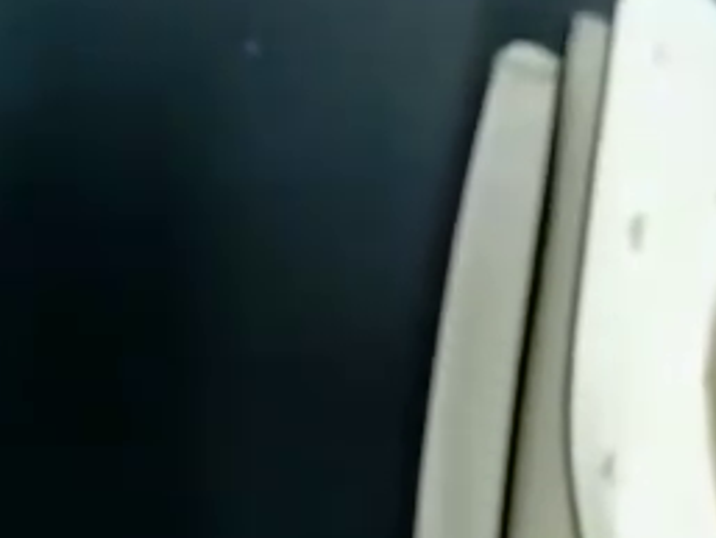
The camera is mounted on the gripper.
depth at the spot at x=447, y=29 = 17.4cm
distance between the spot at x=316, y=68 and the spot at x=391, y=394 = 8.8cm
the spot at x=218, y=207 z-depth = 14.2cm
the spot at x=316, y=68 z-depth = 15.8cm
